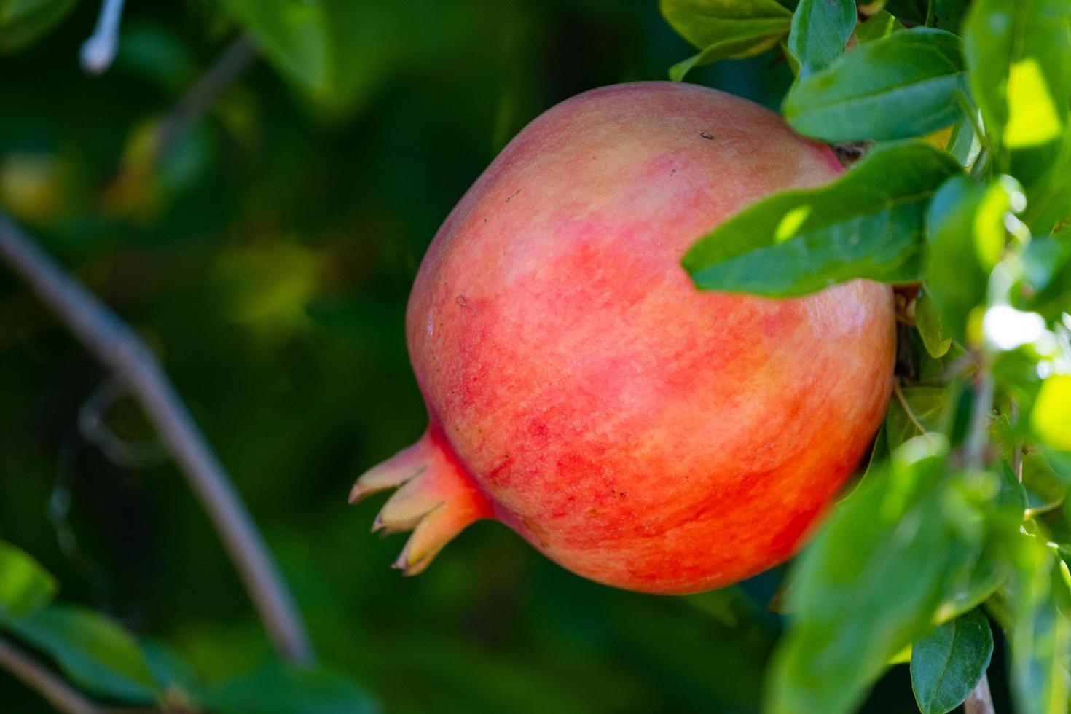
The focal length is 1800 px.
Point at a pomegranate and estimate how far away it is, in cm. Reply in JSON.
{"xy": [630, 352], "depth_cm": 32.4}
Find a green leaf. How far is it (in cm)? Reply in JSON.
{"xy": [828, 229], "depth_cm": 29.5}
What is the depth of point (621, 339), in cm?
32.4
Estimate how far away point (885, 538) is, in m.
0.26
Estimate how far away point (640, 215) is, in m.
0.33
